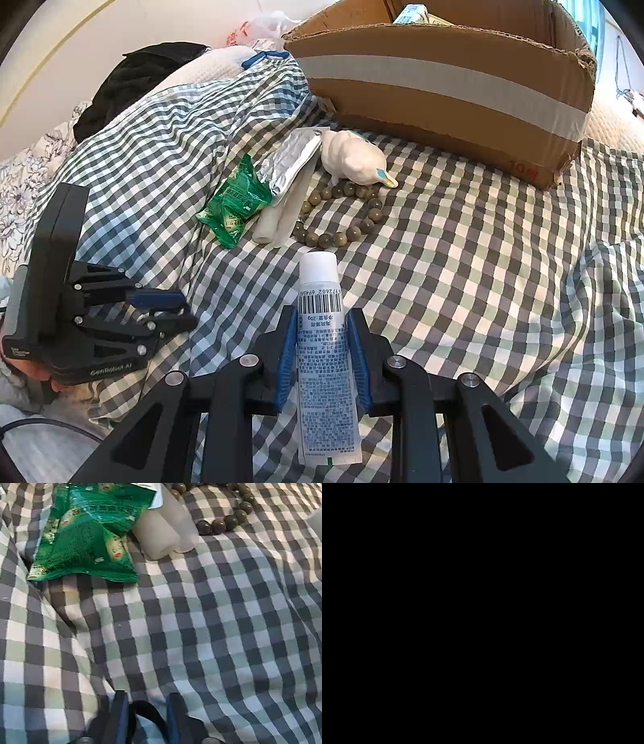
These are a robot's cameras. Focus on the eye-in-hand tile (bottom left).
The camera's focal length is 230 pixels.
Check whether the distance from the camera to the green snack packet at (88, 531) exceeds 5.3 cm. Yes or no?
yes
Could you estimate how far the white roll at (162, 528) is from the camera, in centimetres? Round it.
approximately 15 cm
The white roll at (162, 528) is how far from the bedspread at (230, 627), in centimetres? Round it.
approximately 8 cm
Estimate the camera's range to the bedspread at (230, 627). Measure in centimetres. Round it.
approximately 13 cm
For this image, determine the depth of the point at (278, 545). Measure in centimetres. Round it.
approximately 16 cm
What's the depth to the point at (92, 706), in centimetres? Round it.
approximately 9 cm
